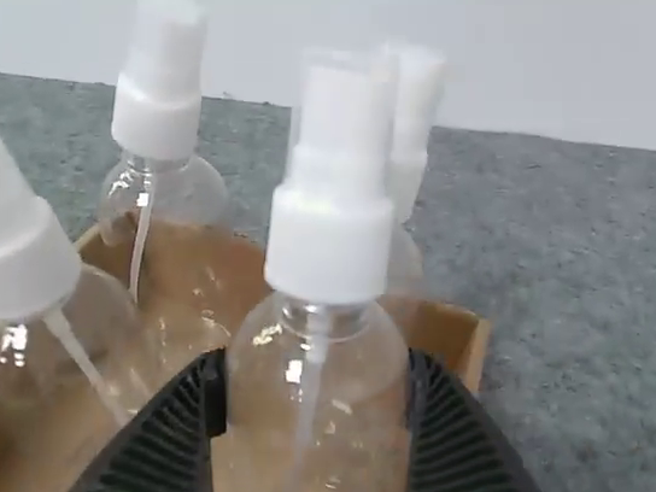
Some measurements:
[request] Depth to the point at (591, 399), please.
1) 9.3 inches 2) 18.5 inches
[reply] 1
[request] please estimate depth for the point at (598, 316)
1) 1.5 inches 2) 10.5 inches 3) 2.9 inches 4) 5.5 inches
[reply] 2
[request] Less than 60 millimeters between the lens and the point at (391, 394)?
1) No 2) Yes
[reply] 1
